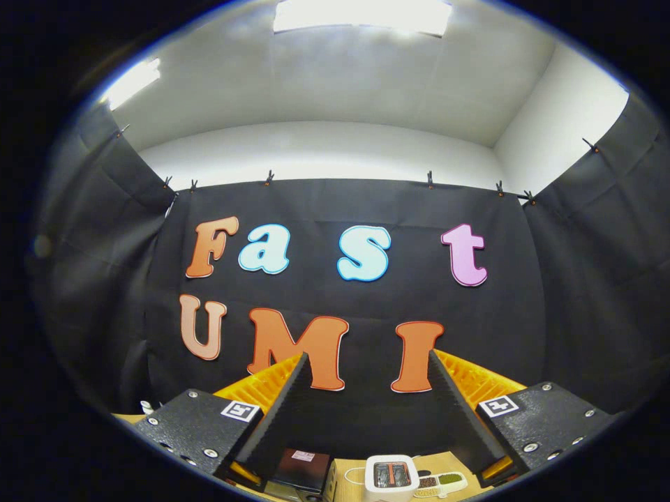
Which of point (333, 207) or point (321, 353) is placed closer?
point (321, 353)

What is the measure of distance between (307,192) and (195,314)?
79.3 centimetres

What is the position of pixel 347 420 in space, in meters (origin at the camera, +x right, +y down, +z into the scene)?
(0.014, 0.594, 0.514)

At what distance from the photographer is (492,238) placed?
777 mm

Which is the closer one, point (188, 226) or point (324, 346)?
point (324, 346)

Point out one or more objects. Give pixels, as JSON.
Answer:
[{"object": "dark box", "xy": [299, 468]}, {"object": "table", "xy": [349, 489]}]

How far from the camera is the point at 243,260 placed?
89.2cm

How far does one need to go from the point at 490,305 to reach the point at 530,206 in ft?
2.263

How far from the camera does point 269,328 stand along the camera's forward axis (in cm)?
71.5

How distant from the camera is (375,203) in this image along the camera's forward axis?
0.926 meters

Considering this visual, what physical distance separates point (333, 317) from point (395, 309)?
0.202 metres

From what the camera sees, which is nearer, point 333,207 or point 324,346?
point 324,346

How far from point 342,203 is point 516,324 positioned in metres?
0.882

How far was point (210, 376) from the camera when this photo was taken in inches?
25.50

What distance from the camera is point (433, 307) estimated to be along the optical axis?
672 millimetres

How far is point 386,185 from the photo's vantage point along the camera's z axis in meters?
0.975

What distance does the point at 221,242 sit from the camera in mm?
985

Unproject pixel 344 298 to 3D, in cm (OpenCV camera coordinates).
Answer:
(2.9, 17.7, 73.5)
